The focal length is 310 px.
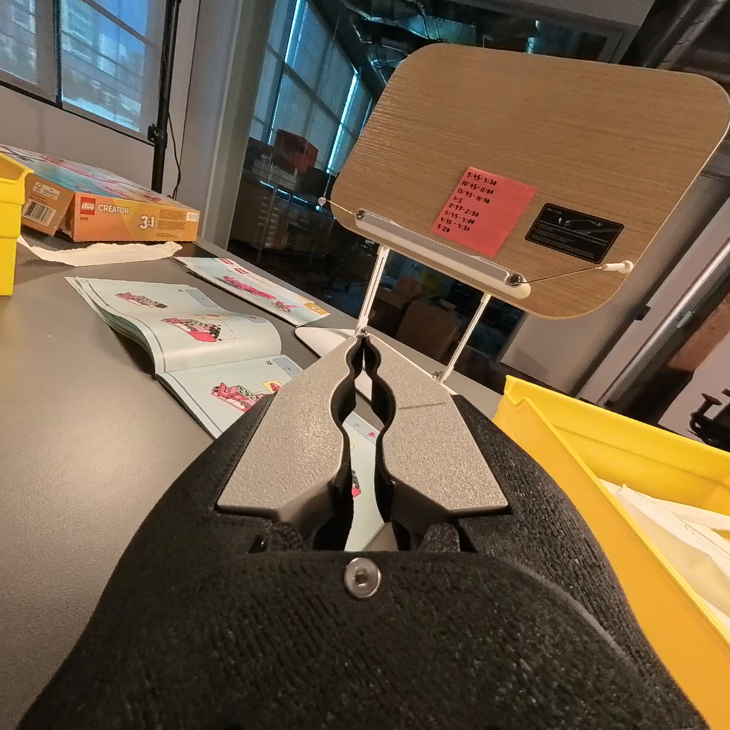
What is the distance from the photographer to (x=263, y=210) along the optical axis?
3.589 m

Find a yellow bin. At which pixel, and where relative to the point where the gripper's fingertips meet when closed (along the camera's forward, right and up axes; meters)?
[593, 443], offset (0.092, 0.183, -0.076)

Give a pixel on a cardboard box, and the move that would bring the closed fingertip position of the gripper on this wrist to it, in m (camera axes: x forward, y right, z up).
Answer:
(118, 221), offset (0.283, -0.350, 0.191)

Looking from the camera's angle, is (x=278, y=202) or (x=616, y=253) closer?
(x=616, y=253)

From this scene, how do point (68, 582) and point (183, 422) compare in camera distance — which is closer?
point (68, 582)

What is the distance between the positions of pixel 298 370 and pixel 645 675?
302 millimetres

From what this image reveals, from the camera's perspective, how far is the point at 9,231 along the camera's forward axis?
0.228 metres

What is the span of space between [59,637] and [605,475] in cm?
33.9

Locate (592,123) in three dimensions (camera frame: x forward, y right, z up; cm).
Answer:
(29.1, 21.7, 23.0)

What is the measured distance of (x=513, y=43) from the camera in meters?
2.833

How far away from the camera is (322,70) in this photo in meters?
4.163

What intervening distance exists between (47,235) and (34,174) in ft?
0.217

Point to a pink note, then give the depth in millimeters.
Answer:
[483, 213], 323 millimeters

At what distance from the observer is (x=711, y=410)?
241.5 centimetres

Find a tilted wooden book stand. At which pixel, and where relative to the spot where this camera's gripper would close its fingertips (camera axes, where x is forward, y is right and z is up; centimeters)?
(553, 158), offset (14.9, 18.6, 19.0)

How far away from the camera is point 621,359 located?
3.309 meters

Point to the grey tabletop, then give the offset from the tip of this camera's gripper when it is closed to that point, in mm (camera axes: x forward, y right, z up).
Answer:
[78, 414], offset (29, -170, -43)

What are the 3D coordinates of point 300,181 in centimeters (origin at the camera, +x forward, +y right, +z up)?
(380.5, -80.1, 227.9)

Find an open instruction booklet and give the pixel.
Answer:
(189, 347)

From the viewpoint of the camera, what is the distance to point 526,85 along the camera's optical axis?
12.52 inches

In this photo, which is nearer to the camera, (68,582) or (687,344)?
(68,582)

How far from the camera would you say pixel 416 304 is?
2843 mm

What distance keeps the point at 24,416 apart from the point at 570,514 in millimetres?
253
